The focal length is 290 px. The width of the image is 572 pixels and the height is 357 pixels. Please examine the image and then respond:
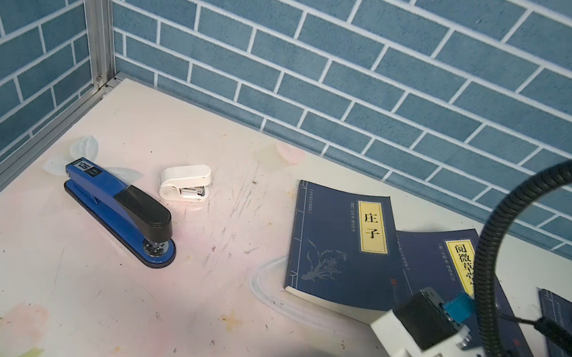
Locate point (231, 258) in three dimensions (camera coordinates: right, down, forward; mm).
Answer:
(-64, 89, 333)

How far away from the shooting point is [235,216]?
37.8cm

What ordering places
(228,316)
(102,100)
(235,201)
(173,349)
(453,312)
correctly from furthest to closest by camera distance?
(102,100), (235,201), (228,316), (173,349), (453,312)

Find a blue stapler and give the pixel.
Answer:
(122, 217)

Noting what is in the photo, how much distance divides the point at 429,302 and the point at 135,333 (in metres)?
0.24

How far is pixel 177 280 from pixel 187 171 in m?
0.12

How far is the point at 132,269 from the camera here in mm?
275

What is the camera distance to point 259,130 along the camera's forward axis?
0.57 m

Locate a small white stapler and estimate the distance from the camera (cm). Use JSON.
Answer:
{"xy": [185, 183], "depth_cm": 34.5}

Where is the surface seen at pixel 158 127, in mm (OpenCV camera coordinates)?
(-198, -73, 437)

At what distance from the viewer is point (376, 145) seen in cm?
56.5

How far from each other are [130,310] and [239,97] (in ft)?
1.28

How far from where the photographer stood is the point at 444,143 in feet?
1.81

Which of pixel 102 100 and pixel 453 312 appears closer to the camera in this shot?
pixel 453 312

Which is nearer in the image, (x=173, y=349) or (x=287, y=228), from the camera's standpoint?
(x=173, y=349)

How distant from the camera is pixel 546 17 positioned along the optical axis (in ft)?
1.49

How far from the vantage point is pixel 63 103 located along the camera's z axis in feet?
1.45

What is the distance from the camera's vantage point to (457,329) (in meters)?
0.21

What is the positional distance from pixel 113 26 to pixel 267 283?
477 millimetres
